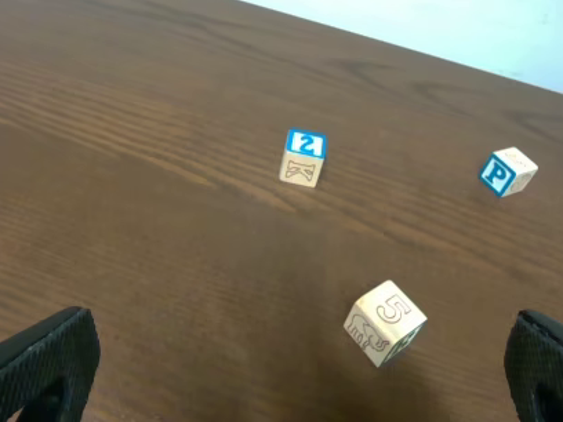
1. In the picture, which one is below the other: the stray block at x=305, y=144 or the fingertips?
the fingertips
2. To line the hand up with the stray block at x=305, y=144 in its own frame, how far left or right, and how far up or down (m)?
0.005 to the right, 0.055 down
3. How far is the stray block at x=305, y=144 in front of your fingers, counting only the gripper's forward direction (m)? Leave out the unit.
0.240
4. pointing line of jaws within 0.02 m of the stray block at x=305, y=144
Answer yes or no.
no
